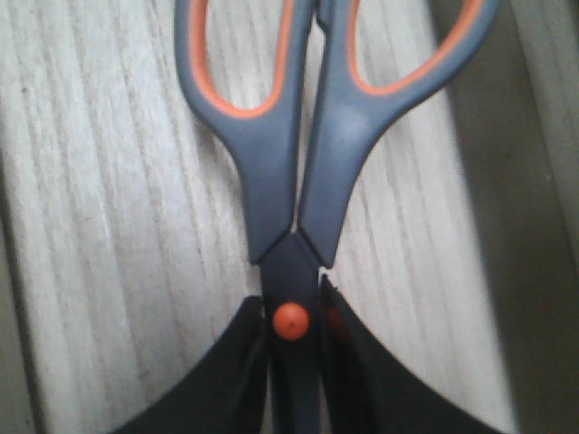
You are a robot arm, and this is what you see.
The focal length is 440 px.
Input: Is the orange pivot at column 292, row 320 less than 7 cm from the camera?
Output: no
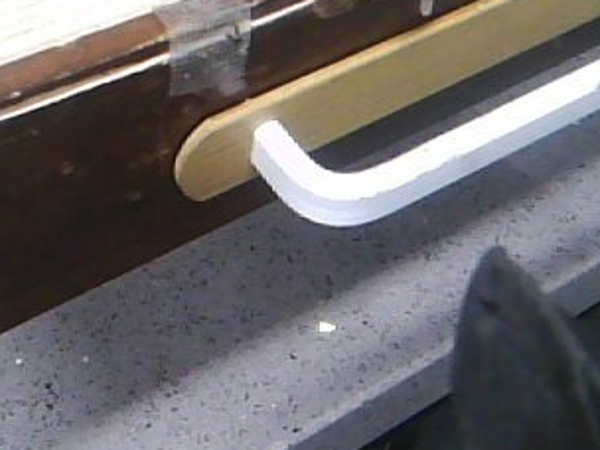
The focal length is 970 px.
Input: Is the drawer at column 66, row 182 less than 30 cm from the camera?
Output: yes
